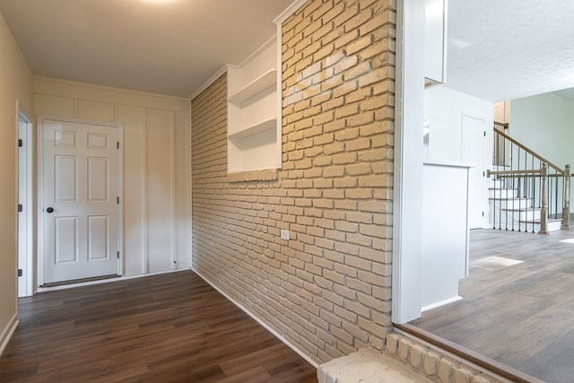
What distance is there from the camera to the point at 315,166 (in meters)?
2.31

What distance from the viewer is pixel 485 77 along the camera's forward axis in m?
4.70

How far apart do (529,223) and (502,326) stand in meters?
5.40

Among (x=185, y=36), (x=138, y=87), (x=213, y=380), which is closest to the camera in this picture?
(x=213, y=380)

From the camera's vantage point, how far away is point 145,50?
10.6ft

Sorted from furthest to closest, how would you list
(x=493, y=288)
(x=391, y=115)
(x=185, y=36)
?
(x=185, y=36)
(x=493, y=288)
(x=391, y=115)

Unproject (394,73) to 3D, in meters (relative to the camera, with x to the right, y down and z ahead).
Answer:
(0.61, -0.67, 1.75)

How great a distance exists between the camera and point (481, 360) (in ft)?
4.66

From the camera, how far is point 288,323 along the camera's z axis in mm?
2613

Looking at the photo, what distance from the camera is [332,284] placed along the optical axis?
2.13 m

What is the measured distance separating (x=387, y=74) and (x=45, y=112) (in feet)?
14.4

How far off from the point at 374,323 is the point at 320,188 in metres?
0.95

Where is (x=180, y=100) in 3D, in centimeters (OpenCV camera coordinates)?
(-171, -146, 496)

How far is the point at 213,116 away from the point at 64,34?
1.74 metres

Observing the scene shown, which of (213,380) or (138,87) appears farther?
(138,87)

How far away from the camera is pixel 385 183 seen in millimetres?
1753

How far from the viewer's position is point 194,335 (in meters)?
2.75

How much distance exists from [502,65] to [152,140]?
513cm

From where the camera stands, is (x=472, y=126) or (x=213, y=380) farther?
(x=472, y=126)

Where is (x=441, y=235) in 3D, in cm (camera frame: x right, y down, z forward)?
(105, 30, 208)

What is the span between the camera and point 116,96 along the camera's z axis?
4469 mm

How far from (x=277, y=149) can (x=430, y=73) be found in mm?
1351
